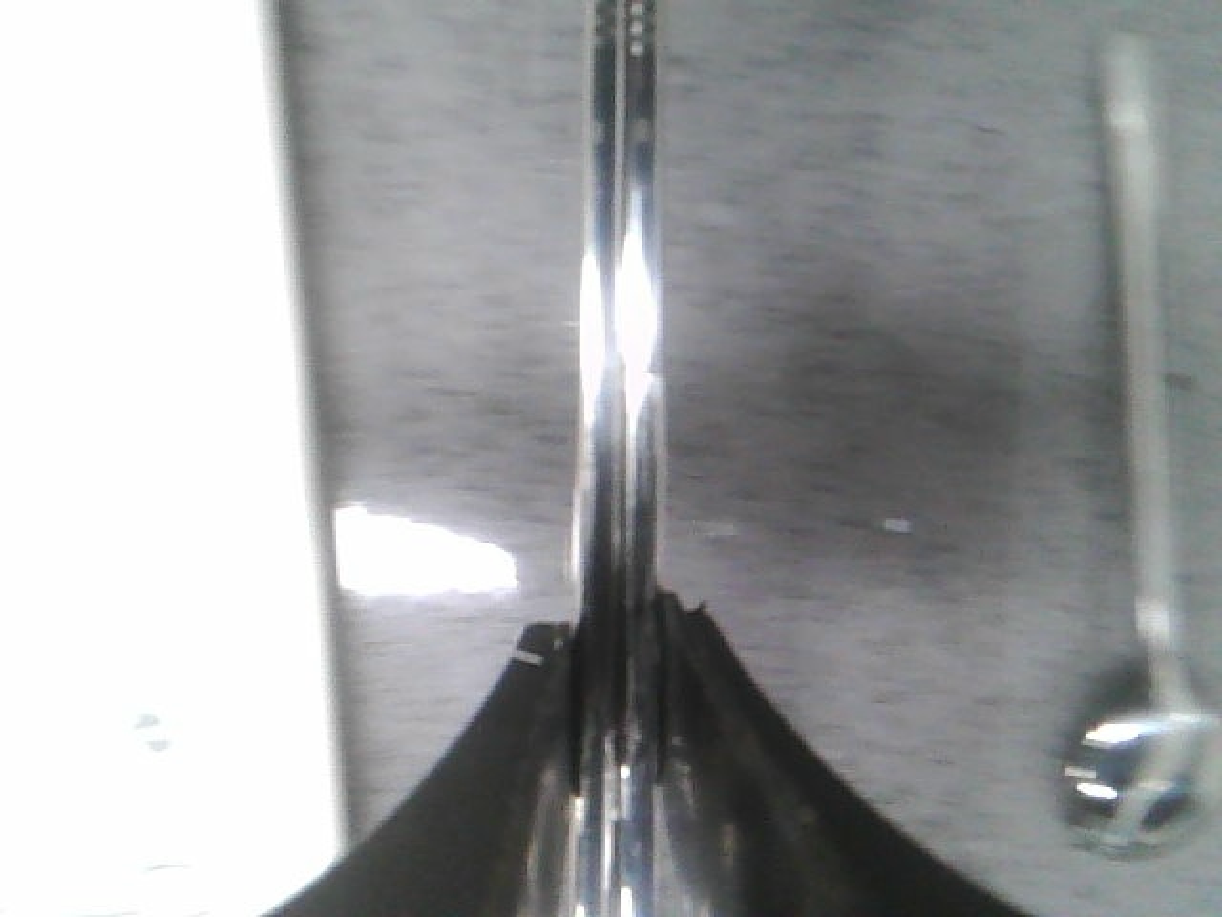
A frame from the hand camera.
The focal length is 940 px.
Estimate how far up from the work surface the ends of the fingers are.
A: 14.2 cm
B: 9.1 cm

B

